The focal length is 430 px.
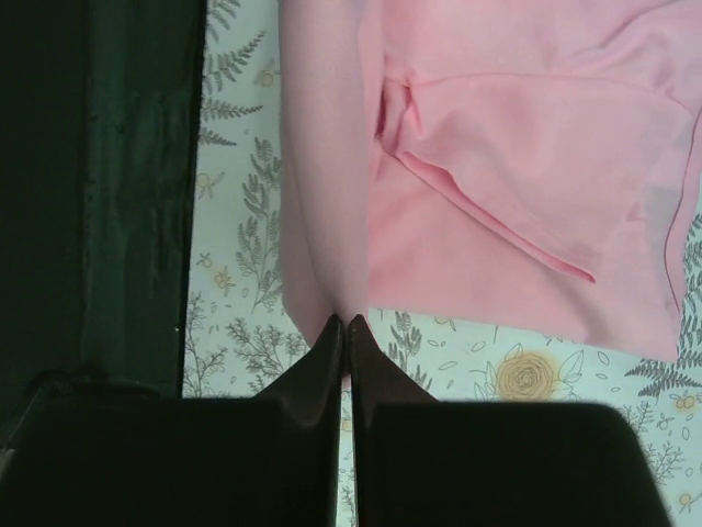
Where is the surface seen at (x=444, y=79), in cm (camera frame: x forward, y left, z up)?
(26.4, -5.7, 11.6)

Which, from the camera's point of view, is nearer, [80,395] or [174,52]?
[174,52]

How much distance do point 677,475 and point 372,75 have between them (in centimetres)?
35.8

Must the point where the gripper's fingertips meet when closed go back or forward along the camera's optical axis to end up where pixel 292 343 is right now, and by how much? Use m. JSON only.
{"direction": "forward", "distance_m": 0.139}

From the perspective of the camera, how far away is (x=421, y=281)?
285 mm

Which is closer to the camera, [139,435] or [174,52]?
[139,435]

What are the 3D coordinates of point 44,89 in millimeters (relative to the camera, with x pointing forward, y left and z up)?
(255, 184, 107)

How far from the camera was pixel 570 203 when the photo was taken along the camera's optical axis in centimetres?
28.1

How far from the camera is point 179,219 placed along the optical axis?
0.890ft

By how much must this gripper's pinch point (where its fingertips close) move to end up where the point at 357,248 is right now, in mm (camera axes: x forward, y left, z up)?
(9, -3, 26)

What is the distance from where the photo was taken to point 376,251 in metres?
0.280

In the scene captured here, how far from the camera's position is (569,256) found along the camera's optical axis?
0.287 m

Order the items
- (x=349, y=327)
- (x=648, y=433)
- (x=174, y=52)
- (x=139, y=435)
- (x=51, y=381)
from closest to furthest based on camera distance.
(x=139, y=435) → (x=349, y=327) → (x=174, y=52) → (x=51, y=381) → (x=648, y=433)

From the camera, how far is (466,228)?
0.921ft

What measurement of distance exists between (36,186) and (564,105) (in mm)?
334

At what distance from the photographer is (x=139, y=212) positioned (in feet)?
0.884

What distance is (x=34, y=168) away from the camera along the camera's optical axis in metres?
0.262

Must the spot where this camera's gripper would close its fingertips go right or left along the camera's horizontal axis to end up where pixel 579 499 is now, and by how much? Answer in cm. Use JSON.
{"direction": "right", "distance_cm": 1.7}

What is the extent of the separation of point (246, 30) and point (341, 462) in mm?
259

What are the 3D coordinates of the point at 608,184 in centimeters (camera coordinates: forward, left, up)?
(28.0, -16.9, 5.5)

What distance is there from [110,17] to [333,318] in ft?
0.789

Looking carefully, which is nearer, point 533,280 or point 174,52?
point 174,52

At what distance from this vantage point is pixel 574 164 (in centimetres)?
27.7

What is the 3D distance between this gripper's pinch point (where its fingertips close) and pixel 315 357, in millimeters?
47

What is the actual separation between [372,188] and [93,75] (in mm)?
181

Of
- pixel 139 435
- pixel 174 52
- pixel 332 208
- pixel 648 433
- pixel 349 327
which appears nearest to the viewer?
pixel 139 435

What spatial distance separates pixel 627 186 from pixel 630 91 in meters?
0.059
